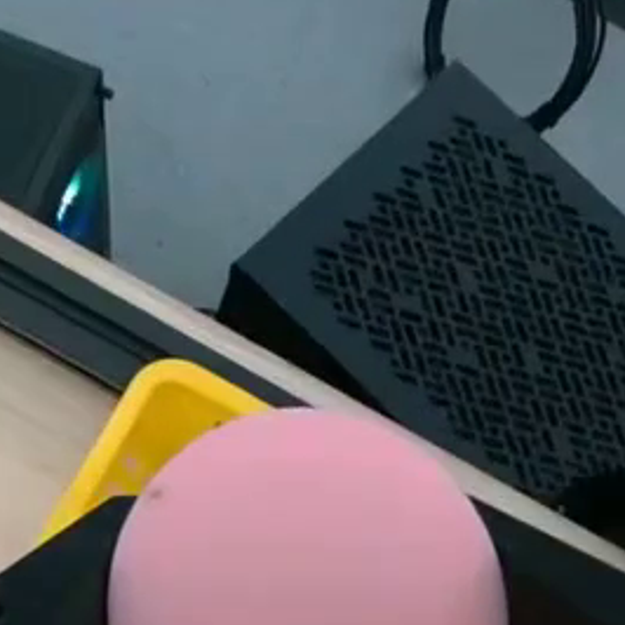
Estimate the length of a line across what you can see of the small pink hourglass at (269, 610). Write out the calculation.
True size ~ 4.4 cm
Endpoints: (109, 610), (506, 610)
Size in the image = 506 - 109 = 397 px
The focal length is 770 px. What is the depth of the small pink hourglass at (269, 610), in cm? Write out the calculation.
Depth = focal length * true size / size in the image = 770 * 4.4 / 397 = 8.5 cm
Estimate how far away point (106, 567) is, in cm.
8.3
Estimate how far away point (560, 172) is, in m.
0.554
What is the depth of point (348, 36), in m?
1.202
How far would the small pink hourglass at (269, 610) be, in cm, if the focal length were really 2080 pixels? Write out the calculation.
Depth = focal length * true size / size in the image = 2080 * 4.4 / 397 = 23.1 cm
